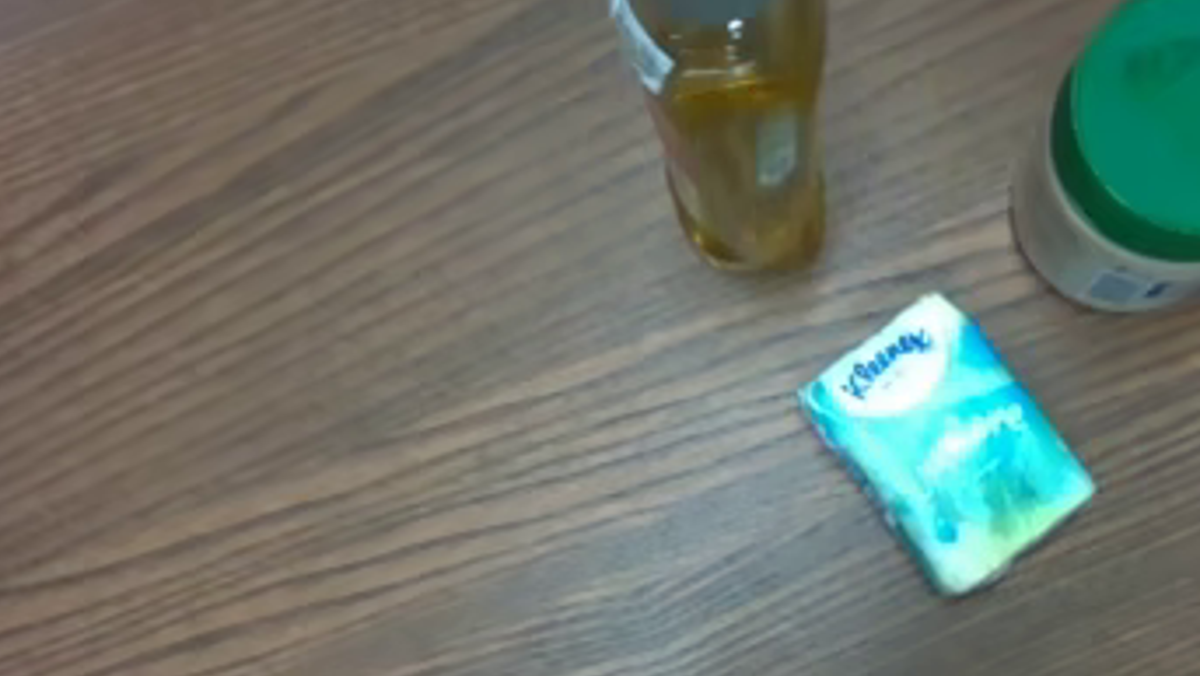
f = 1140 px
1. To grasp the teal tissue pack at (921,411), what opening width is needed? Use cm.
It's about 5.1 centimetres across.
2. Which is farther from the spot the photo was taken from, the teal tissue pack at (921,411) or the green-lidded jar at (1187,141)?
The teal tissue pack, by depth.
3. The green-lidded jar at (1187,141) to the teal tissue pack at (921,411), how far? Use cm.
~9.8 centimetres
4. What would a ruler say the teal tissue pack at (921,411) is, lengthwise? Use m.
It comes to about 0.073 metres.
